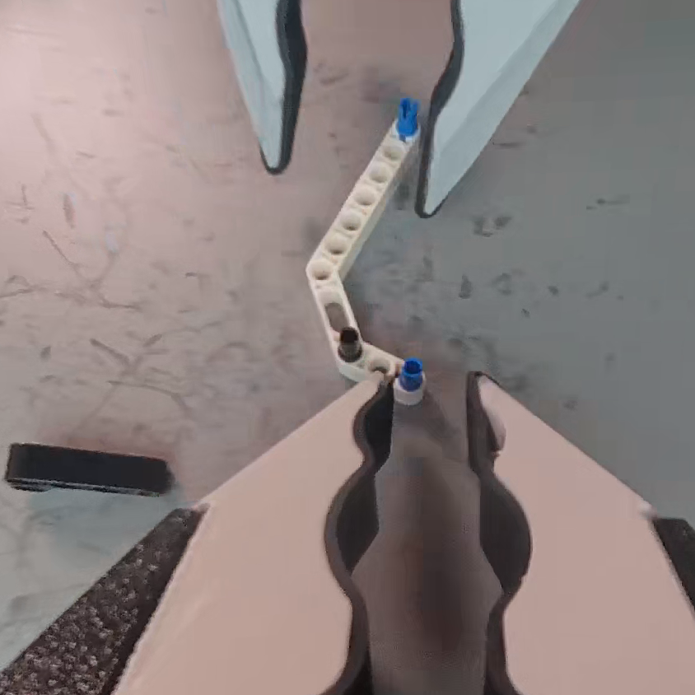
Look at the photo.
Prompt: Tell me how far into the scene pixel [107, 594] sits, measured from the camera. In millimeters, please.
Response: about 83 millimeters

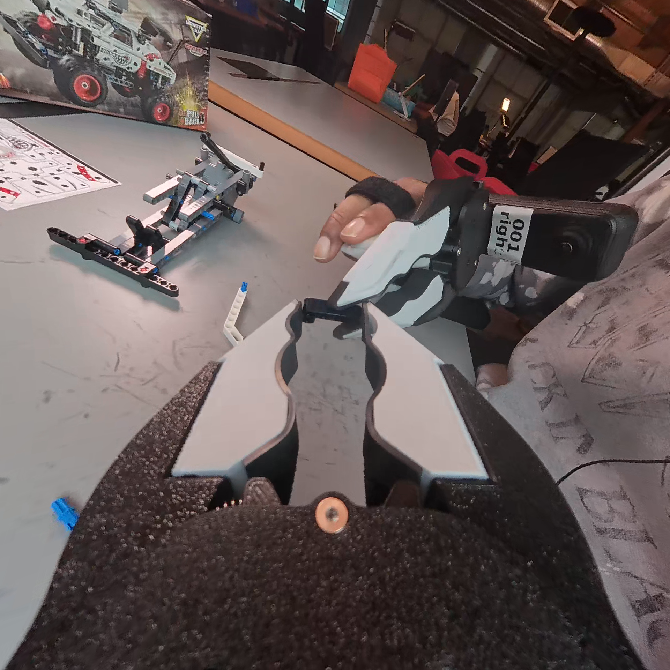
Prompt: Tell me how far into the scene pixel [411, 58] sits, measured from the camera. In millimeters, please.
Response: about 4163 millimeters

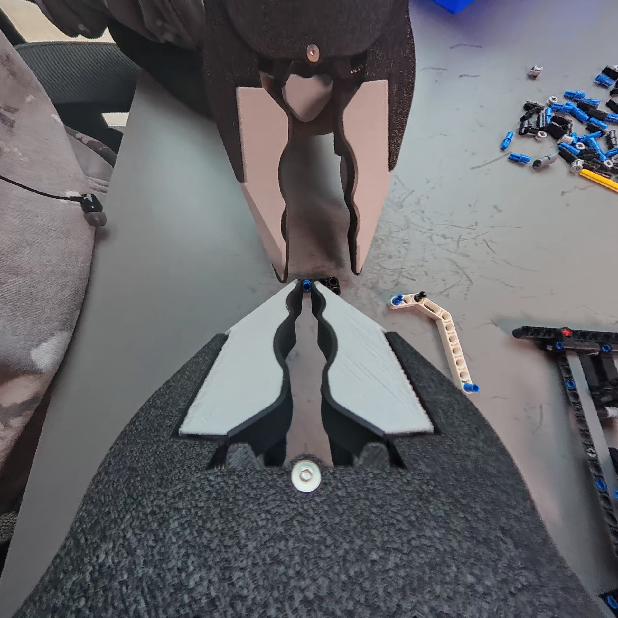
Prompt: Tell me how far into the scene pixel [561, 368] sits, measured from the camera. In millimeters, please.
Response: about 179 millimeters

